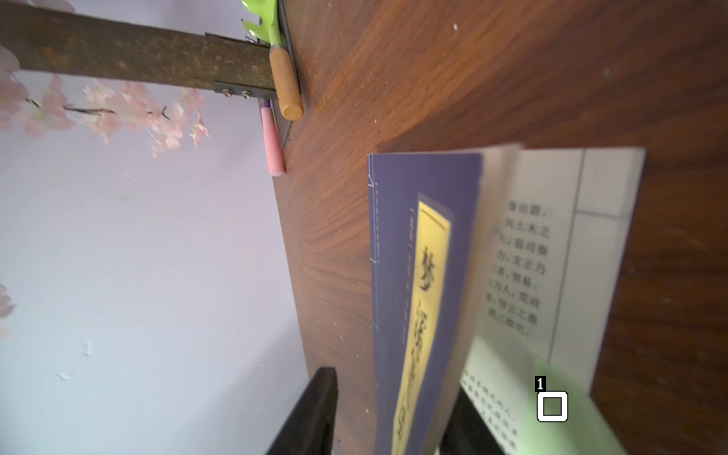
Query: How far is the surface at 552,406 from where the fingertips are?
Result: Around 6.3 centimeters.
